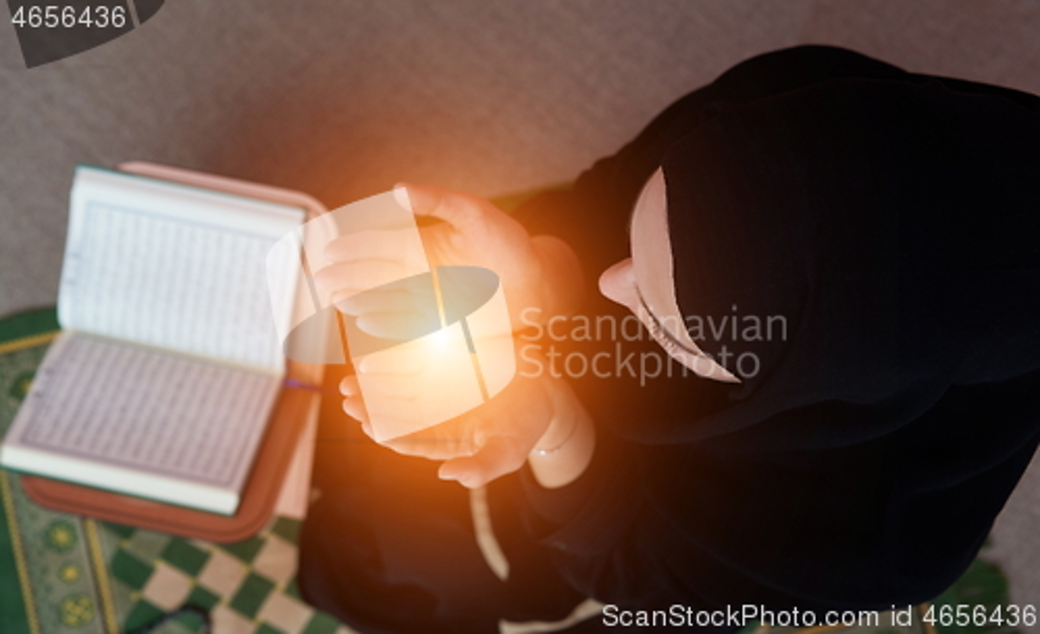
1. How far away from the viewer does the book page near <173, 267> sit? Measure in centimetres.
59.4 centimetres
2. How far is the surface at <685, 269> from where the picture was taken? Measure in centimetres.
39.2 centimetres
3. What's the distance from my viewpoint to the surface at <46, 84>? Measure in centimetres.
80.4 centimetres
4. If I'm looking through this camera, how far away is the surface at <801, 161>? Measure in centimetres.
36.0 centimetres
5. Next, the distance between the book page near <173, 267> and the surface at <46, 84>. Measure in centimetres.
39.3 centimetres
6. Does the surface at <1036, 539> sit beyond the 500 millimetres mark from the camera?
yes
